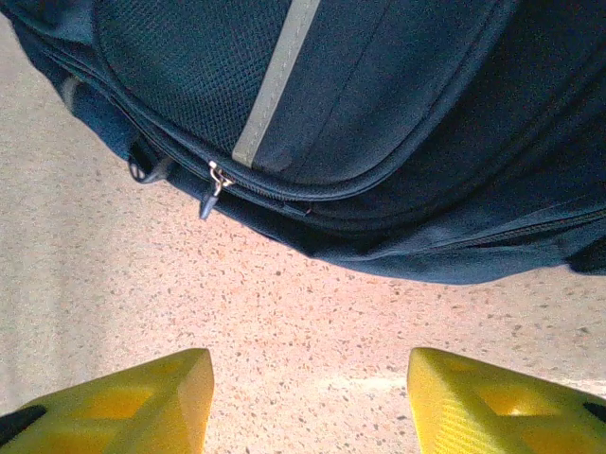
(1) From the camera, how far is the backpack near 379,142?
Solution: 12.8 centimeters
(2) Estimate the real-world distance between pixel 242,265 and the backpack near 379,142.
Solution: 15.2 centimeters
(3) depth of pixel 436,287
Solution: 19.3 centimeters
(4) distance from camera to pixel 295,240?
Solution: 17.4 centimeters
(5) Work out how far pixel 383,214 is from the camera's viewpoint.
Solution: 14.6 centimeters
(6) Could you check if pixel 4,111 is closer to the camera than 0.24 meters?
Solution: no
